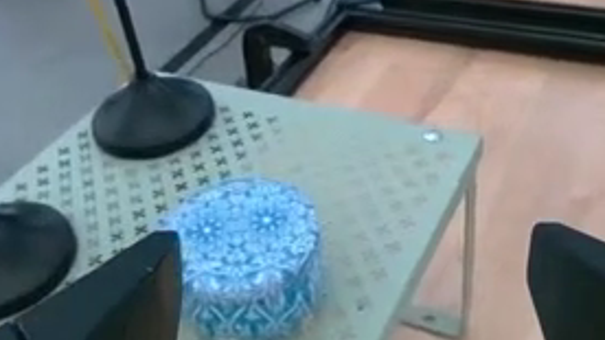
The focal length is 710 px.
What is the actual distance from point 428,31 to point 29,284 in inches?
19.57

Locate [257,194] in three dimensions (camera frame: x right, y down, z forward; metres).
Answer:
(-0.018, 0.009, 0.282)

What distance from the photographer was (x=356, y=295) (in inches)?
11.29

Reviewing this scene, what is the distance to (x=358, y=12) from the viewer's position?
72.6cm

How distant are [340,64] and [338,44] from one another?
39 millimetres

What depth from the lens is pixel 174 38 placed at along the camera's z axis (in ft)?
8.364

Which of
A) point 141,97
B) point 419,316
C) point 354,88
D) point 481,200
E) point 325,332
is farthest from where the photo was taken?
point 354,88

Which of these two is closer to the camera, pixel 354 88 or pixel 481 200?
pixel 481 200

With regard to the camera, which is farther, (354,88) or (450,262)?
(354,88)

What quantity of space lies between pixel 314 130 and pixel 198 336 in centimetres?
13.7

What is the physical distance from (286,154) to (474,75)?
33.5 cm

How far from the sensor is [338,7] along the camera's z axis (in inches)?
29.10

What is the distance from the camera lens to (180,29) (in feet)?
8.495

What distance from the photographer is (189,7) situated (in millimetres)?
2729

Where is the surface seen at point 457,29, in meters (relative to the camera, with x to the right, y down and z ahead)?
(0.149, -0.136, 0.682)

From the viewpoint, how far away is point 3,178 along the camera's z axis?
198.9cm

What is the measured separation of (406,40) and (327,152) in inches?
14.81

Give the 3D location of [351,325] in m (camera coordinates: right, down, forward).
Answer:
(0.019, 0.059, 0.275)

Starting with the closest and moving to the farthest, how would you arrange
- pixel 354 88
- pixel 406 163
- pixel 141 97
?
pixel 406 163, pixel 141 97, pixel 354 88

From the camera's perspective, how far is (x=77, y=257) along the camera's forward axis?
32.2cm

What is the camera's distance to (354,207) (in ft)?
1.069

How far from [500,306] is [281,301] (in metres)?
0.233

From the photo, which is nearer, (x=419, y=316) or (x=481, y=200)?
(x=419, y=316)
